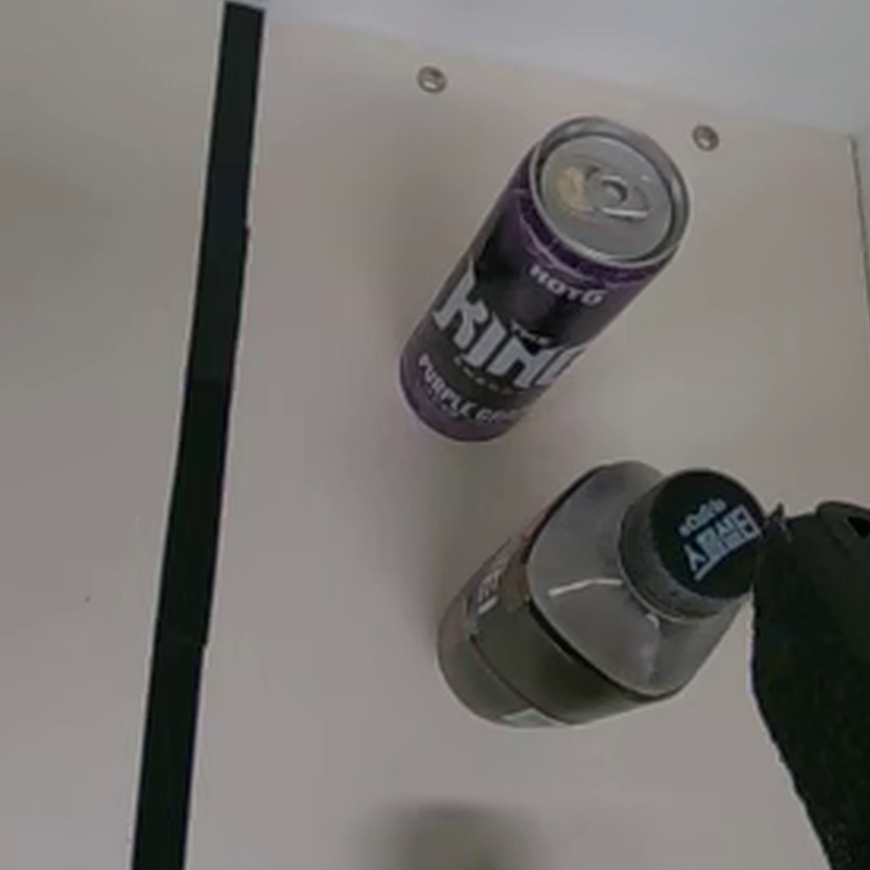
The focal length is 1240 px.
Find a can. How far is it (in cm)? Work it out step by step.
Pixel: (546, 275)
Endpoints: (479, 227), (594, 335)
Size in pixels = √((594 − 479)² + (335 − 227)²) = 158 px
Real size ≈ 5.3 cm
Depth = focal length × real size / size in pixels = 1240 × 5.3 / 158 = 41.6 cm
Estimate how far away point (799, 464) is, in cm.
56.2
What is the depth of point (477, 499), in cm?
51.1
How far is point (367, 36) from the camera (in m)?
0.575
